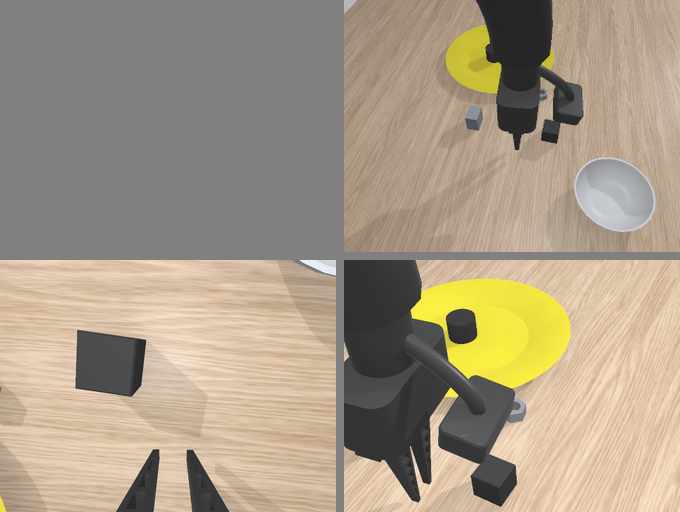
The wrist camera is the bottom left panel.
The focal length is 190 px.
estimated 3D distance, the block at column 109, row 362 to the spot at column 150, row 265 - 0.070 meters
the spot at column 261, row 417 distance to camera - 0.139 meters
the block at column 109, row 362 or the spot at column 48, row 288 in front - the block at column 109, row 362
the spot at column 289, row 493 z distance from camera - 0.152 meters
